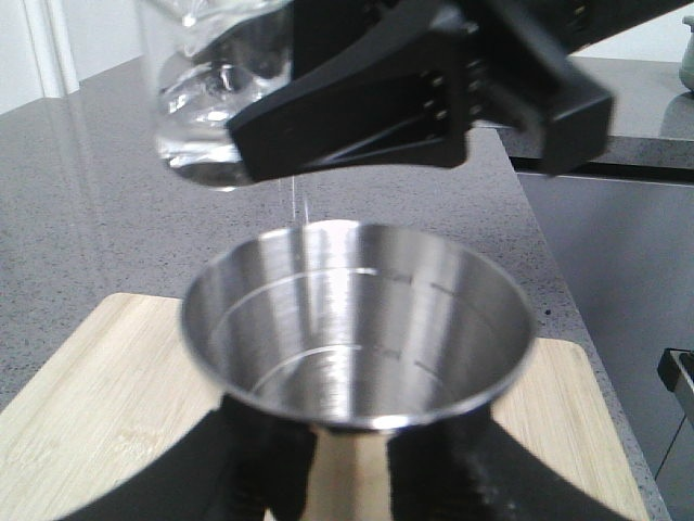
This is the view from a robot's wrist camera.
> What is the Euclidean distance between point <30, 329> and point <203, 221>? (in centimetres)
16.2 cm
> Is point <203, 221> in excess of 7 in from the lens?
yep
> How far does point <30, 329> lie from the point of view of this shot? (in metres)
0.323 m
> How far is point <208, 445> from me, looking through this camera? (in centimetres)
8.0 cm
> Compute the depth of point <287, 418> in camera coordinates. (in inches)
2.9 in
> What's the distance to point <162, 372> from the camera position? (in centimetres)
27.1 cm
